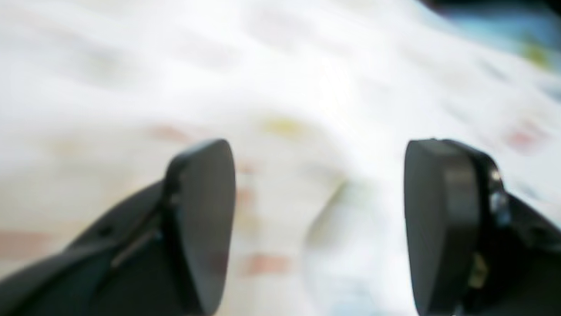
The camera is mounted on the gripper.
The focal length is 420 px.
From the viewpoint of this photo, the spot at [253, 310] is 12.6 centimeters away.
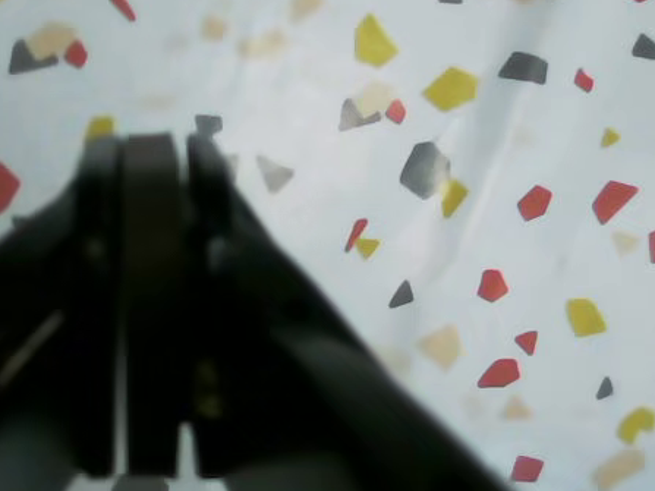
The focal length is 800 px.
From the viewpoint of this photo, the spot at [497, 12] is 23.0 centimeters away.
